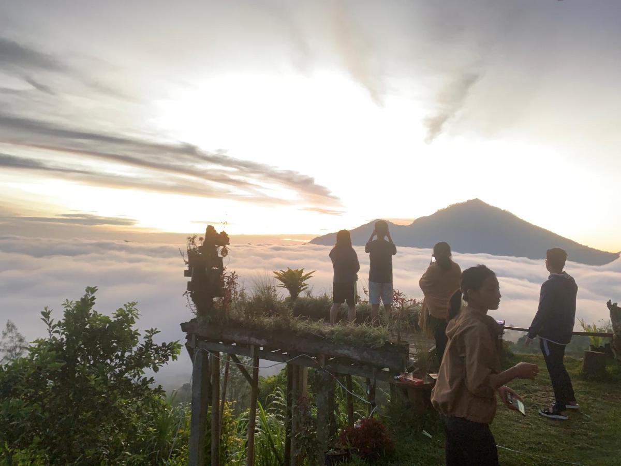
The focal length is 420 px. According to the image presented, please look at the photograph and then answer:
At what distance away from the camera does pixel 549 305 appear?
7.82 m

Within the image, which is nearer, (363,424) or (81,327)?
(363,424)

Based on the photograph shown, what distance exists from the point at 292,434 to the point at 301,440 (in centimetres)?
34

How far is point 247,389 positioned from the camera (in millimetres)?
34938

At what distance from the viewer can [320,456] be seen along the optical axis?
7.91m

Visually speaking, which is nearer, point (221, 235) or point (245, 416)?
point (221, 235)

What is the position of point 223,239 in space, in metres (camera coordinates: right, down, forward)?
(-1.93, 0.14, 9.30)

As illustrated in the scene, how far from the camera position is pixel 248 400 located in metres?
32.8

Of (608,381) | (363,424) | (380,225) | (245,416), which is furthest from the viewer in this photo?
(245,416)

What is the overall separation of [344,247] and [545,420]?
212 inches

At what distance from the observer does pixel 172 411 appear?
614 inches

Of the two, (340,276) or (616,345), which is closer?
(340,276)

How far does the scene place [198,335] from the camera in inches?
394

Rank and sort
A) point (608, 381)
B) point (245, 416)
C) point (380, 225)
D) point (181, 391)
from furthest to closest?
point (181, 391) → point (245, 416) → point (608, 381) → point (380, 225)

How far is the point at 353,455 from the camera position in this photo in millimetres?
7547

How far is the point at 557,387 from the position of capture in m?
8.30

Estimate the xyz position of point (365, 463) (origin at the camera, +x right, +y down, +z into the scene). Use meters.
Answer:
(0.96, 4.02, 7.36)

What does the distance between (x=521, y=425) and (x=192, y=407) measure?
7370mm

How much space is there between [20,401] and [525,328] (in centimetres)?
1448

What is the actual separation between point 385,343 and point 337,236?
9.51 ft

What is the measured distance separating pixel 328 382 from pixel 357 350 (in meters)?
1.05

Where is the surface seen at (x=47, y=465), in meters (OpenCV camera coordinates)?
(-6.92, 6.11, 11.09)

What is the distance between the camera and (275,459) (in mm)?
11602
